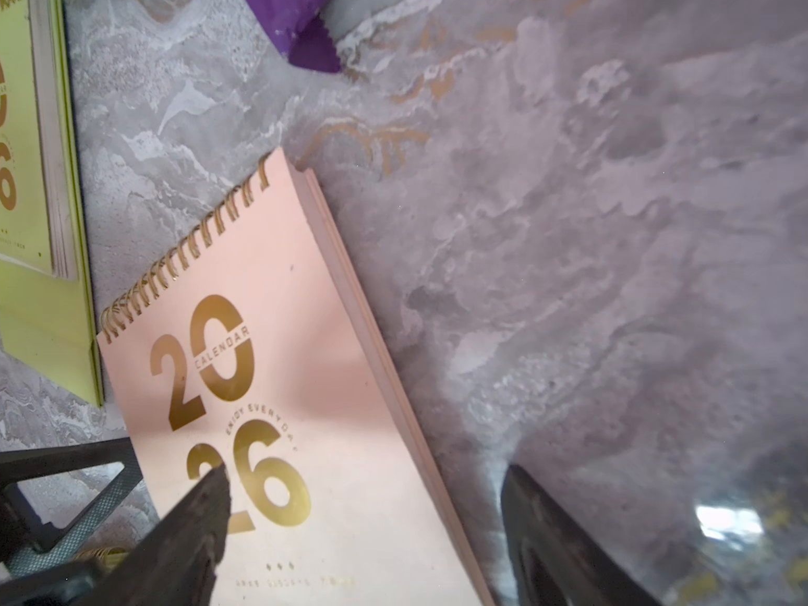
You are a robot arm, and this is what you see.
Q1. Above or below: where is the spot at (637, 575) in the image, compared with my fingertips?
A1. below

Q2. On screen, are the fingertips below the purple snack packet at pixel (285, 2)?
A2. yes

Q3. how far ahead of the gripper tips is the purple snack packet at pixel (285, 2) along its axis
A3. around 4.5 cm

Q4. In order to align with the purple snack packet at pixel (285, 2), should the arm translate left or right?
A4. left

